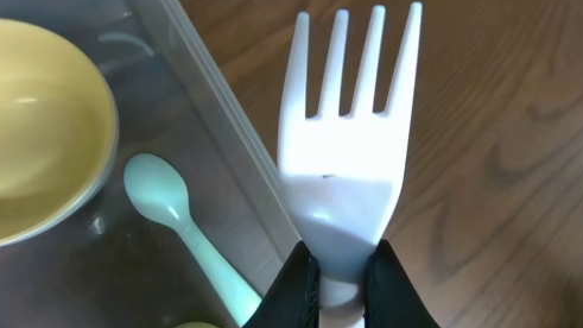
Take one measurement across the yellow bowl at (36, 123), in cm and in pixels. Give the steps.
Actual size ≈ 10.8 cm
Edges: (35, 26), (35, 233)
Apparent size = 233 - 26 = 207 px
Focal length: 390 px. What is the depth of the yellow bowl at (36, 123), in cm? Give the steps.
Distance = focal length · actual size / apparent size = 390 · 10.8 / 207 = 20.3 cm
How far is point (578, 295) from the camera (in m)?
0.329
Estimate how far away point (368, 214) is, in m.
0.088
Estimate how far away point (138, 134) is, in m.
0.267
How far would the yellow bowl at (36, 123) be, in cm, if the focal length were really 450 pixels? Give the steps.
Distance = focal length · actual size / apparent size = 450 · 10.8 / 207 = 23.5 cm
